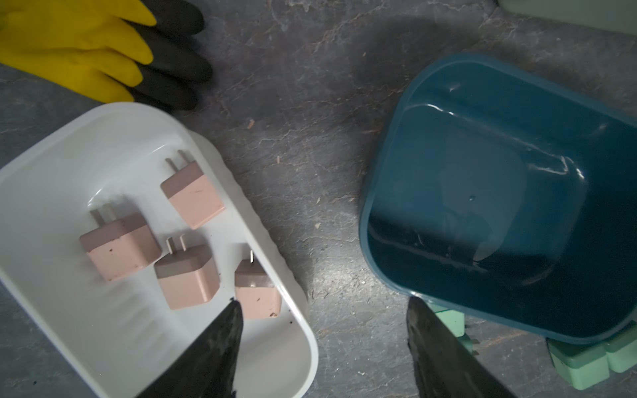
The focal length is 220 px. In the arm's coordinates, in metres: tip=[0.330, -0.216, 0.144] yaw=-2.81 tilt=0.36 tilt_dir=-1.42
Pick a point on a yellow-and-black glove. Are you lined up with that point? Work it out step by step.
Yellow-and-black glove: at (103, 47)
Where the gripper would land: (311, 232)
Offset right in the image: about -0.166 m
Offset up in the image: about 0.151 m
Image right, in the arm's axes = (cos(yaw), sin(yaw)) = (cos(-2.81), sin(-2.81)) = (-0.946, -0.326)
Image up, in the arm's axes = (-sin(yaw), cos(yaw)) = (0.326, -0.946)
Move = offset right * image right + offset up * image up = -0.166 * (-0.946, -0.326) + 0.151 * (0.326, -0.946) = (0.206, -0.089) m
New position = tip + move = (0.330, -0.216) + (0.206, -0.089) = (0.536, -0.305) m
Distance to move = sqrt(0.206^2 + (-0.089)^2) = 0.224 m
Lined up (within 0.02 m)? 0.224 >= 0.02, so no
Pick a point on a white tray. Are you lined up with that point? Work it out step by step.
White tray: at (111, 325)
Where the gripper would land: (311, 232)
Offset right in the image: about -0.173 m
Offset up in the image: about -0.064 m
Image right, in the arm's axes = (cos(yaw), sin(yaw)) = (cos(-2.81), sin(-2.81)) = (-0.946, -0.326)
Image up, in the arm's axes = (-sin(yaw), cos(yaw)) = (0.326, -0.946)
Move = offset right * image right + offset up * image up = -0.173 * (-0.946, -0.326) + (-0.064) * (0.326, -0.946) = (0.143, 0.117) m
New position = tip + move = (0.330, -0.216) + (0.143, 0.117) = (0.473, -0.099) m
Distance to move = sqrt(0.143^2 + 0.117^2) = 0.185 m
Lined up (within 0.02 m)? 0.185 >= 0.02, so no
